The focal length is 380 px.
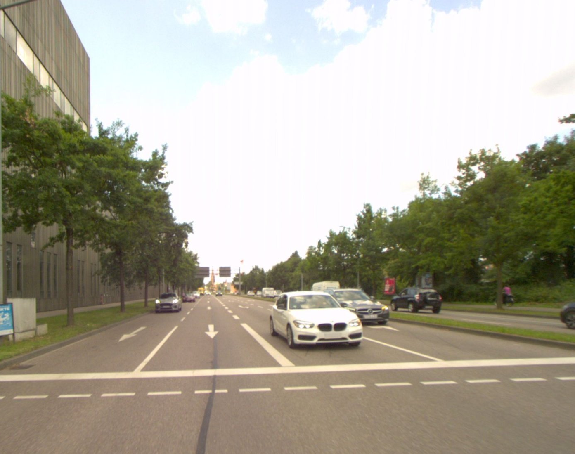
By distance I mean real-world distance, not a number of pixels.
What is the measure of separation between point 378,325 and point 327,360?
24.7 ft

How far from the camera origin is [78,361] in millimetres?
8003

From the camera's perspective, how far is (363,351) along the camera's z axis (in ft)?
31.3

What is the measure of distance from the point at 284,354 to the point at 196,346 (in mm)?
2986

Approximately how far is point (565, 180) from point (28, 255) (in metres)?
32.0

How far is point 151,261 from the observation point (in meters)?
30.6

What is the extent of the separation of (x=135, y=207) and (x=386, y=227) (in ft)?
88.3

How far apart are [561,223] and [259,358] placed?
2481 centimetres

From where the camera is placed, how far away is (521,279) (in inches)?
1461

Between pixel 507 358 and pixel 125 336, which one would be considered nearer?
pixel 507 358

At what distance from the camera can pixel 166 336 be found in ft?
41.8

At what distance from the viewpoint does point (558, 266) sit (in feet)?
125

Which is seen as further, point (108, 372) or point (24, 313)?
point (24, 313)

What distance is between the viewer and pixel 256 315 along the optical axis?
22.2 meters

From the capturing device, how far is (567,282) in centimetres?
3741

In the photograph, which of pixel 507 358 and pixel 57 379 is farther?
pixel 507 358

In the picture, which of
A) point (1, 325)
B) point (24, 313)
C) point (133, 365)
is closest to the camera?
point (133, 365)

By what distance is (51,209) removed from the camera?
42.7 feet

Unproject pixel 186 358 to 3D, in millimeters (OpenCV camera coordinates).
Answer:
(-2513, 3230, 8706)

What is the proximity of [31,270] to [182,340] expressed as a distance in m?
18.5

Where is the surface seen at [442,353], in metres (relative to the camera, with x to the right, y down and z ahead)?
(3.49, 2.99, 9.32)

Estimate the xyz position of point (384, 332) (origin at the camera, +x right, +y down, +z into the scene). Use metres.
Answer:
(3.17, 3.62, 13.25)

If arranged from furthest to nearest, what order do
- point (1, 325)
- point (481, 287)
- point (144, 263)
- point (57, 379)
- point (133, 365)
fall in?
1. point (481, 287)
2. point (144, 263)
3. point (1, 325)
4. point (133, 365)
5. point (57, 379)
